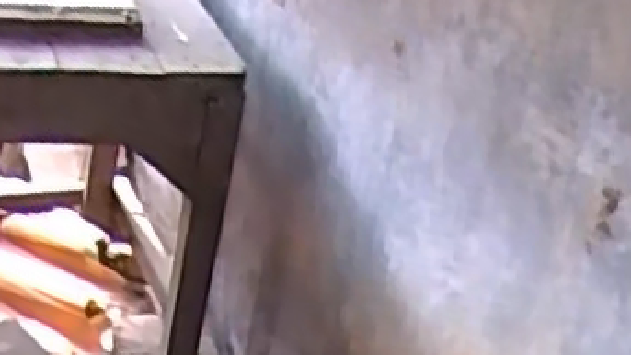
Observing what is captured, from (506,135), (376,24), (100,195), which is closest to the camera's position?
(506,135)

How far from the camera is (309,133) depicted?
1.156 meters

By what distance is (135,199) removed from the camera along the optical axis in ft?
5.407

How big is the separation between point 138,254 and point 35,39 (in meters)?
0.505

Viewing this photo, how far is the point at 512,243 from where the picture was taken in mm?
852

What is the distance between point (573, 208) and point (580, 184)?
1.6cm

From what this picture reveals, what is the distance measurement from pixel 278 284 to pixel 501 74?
0.482m

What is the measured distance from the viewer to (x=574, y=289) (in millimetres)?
777

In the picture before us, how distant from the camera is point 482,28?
0.873 m

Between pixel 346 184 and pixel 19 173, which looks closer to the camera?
pixel 346 184

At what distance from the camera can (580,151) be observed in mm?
770

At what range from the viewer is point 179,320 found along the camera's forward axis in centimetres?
130.2

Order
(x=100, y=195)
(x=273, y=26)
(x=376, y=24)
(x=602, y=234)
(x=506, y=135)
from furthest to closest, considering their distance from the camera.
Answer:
1. (x=100, y=195)
2. (x=273, y=26)
3. (x=376, y=24)
4. (x=506, y=135)
5. (x=602, y=234)

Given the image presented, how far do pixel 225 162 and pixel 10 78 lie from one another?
25.3cm

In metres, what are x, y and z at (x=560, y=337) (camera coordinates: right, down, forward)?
(0.161, 0.105, 0.794)

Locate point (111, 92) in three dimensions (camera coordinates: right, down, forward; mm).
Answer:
(-194, -80, 1103)

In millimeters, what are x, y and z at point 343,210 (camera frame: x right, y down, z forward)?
(25, 31, 1099)

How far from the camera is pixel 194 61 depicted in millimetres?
1138

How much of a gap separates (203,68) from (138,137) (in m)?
0.092

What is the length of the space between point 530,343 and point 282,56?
0.477m

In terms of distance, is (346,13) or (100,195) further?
(100,195)

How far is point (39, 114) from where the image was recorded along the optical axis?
1.086 metres

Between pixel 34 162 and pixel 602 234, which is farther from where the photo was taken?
pixel 34 162
